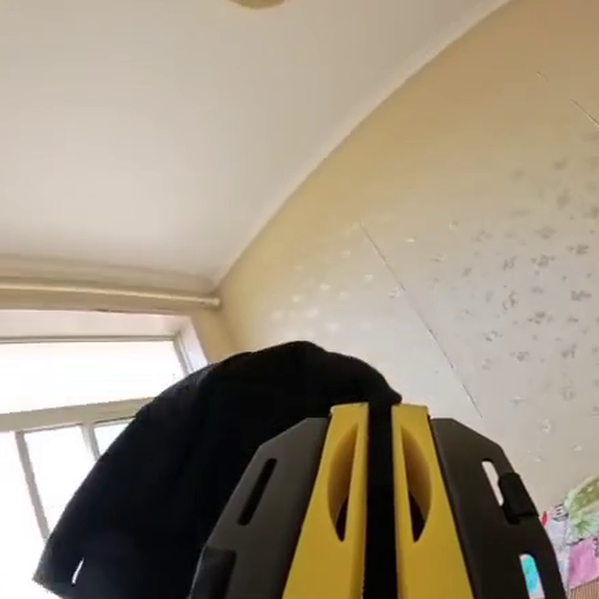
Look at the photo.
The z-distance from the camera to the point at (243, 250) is 374.1 cm.
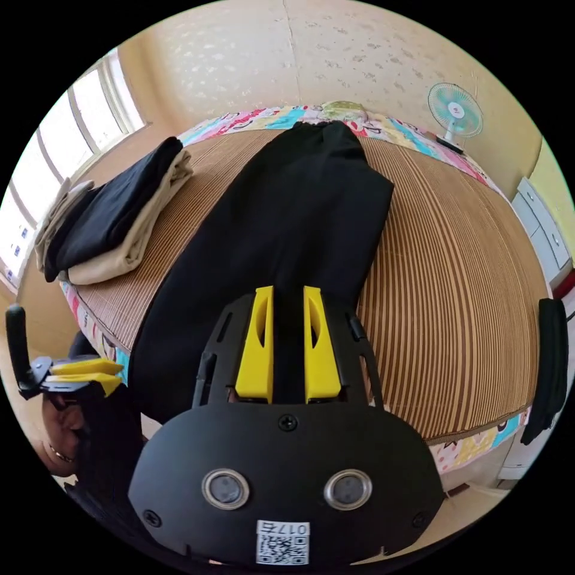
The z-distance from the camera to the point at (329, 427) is 4.3 cm.
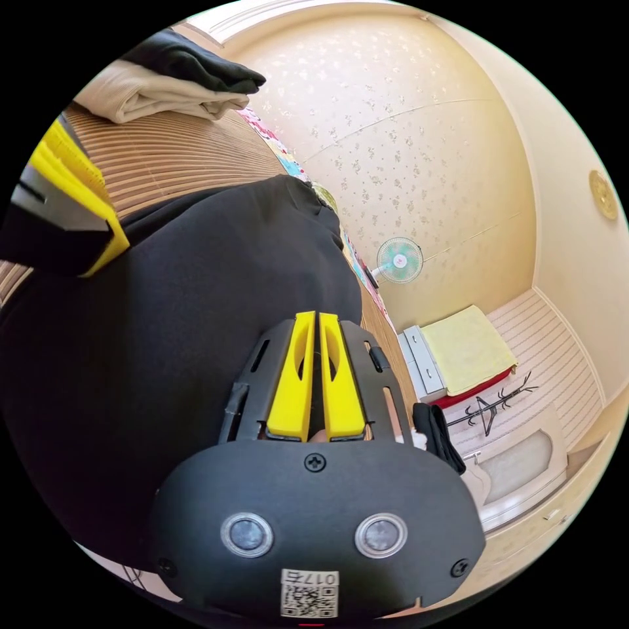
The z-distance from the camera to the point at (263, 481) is 4.0 cm.
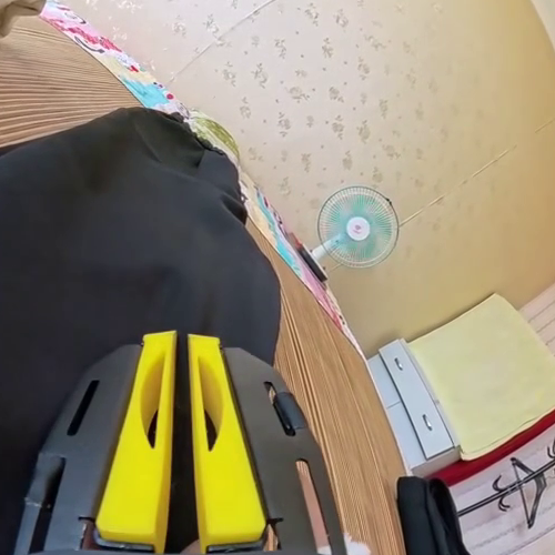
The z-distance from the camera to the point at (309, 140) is 189.3 cm.
